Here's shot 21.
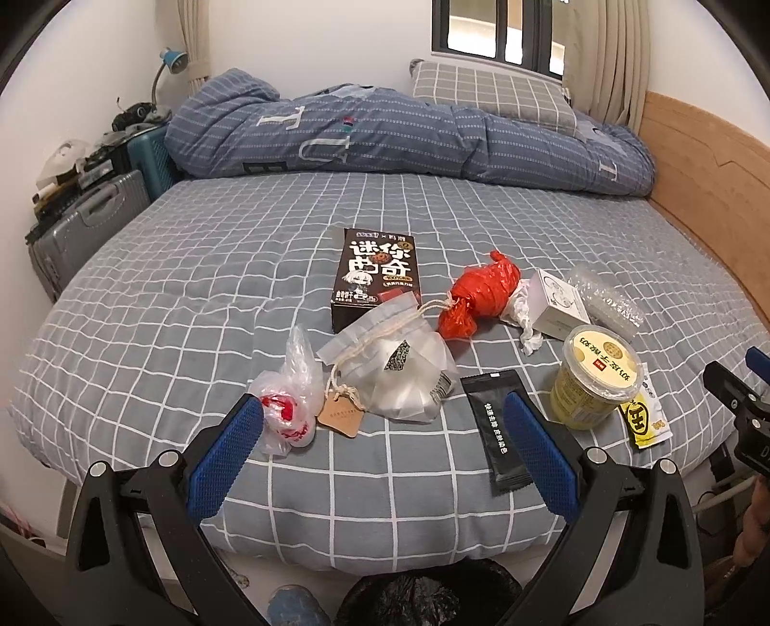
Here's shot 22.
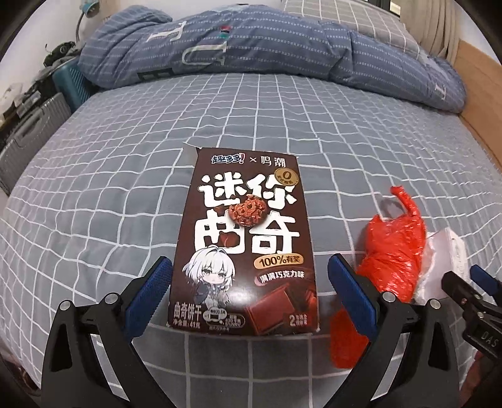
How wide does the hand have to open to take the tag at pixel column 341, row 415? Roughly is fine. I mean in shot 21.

0.03 m

